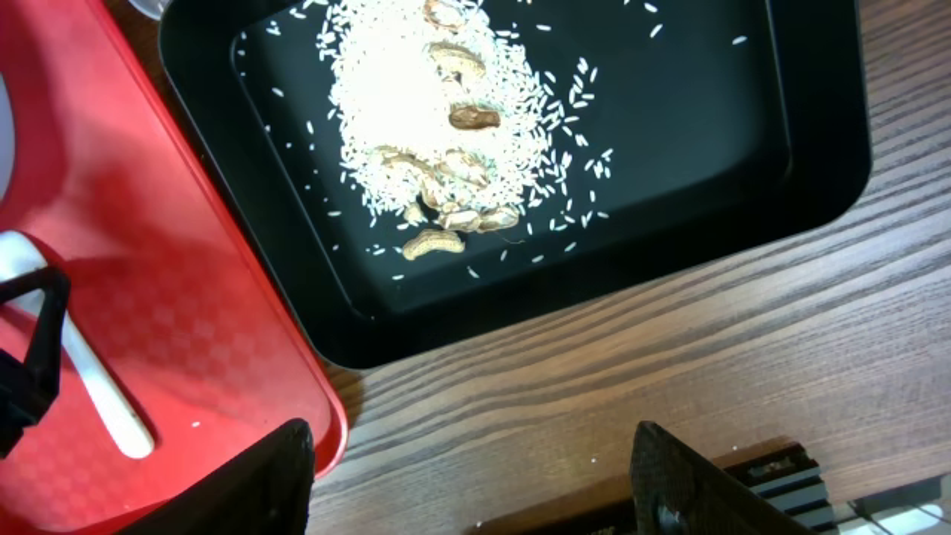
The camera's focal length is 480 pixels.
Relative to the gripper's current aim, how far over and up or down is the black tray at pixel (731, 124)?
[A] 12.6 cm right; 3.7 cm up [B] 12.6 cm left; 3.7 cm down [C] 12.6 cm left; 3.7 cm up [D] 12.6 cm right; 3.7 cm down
[A] 12.6 cm right; 3.7 cm up
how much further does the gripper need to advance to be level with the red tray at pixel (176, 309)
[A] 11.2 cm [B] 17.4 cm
[B] 17.4 cm
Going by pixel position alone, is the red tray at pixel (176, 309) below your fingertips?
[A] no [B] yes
[A] no
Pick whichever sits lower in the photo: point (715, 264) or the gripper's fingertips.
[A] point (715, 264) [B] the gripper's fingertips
[B] the gripper's fingertips
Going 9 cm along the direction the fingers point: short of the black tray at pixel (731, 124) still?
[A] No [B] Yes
[B] Yes
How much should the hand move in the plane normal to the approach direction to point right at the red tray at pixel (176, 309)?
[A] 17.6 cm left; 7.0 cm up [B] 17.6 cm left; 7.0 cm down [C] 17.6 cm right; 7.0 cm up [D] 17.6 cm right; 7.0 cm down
[B] 17.6 cm left; 7.0 cm down
